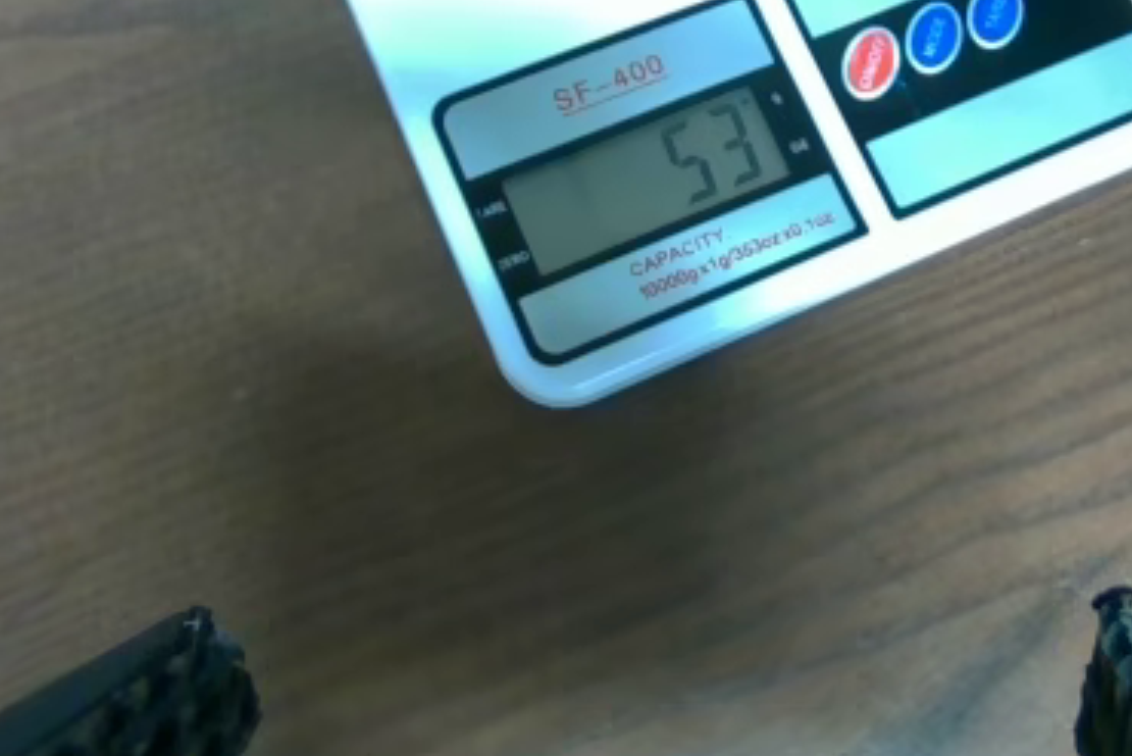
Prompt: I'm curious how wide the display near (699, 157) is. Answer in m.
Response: Approx. 0.020 m.

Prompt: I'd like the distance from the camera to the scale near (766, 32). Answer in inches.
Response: Approx. 7.8 in.

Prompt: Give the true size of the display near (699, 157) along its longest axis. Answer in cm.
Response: Approx. 5.1 cm.

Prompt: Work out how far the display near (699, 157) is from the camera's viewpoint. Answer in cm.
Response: Approx. 19.1 cm.

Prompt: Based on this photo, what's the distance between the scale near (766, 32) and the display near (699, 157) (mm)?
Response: Approx. 30 mm.

